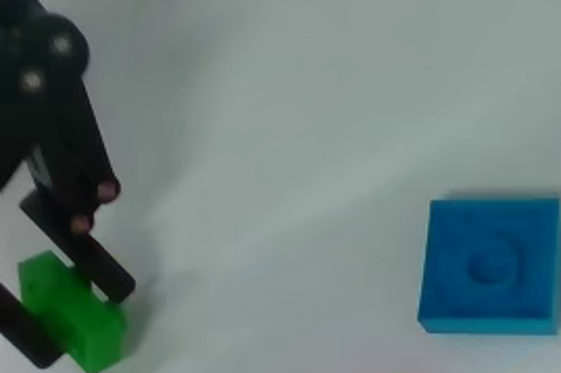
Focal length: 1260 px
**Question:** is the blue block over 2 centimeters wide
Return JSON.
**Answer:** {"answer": true}

